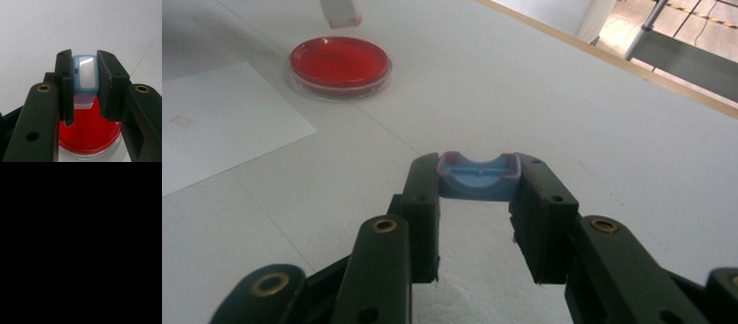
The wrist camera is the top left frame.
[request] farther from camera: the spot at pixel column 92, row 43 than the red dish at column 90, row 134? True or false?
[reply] true
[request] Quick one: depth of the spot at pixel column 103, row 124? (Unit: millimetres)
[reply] It's roughly 158 mm from the lens.
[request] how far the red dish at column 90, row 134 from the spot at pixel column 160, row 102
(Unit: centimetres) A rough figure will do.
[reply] They're about 9 cm apart.
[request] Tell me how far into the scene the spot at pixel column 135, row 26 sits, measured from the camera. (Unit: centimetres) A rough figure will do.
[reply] Looks like 27 cm.
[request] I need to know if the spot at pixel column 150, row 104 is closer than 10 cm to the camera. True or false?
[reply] true
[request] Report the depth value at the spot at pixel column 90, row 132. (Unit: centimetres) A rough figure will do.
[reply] Roughly 15 cm from the viewpoint.
